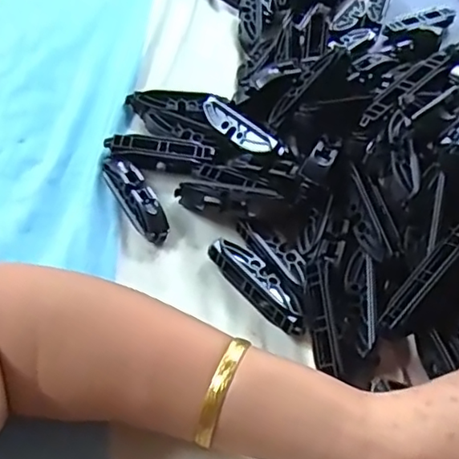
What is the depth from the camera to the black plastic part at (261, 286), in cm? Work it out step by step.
Opposite edges: (215, 240), (303, 329)
Real span across the line of sight ≈ 7.8 cm
Span in the image = √((303 - 215)² + (329 - 240)²) = 125 px
Focal length ≈ 590 px
Distance = focal length × real span / span in the image = 590 × 7.8 / 125 = 36.8 cm
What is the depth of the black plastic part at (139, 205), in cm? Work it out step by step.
Opposite edges: (107, 156), (162, 244)
Real span across the line of sight ≈ 7.1 cm
Span in the image = √((162 - 107)² + (244 - 156)²) = 104 px
Distance = focal length × real span / span in the image = 590 × 7.1 / 104 = 40.3 cm
